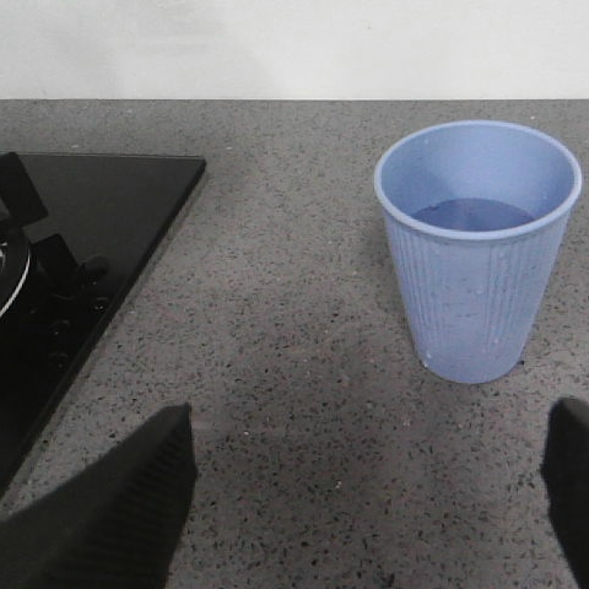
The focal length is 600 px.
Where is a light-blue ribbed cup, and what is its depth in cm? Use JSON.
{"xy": [474, 276], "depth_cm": 22.9}
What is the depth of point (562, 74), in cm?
47.6
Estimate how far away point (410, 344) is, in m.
0.32
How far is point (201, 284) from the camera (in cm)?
36.7
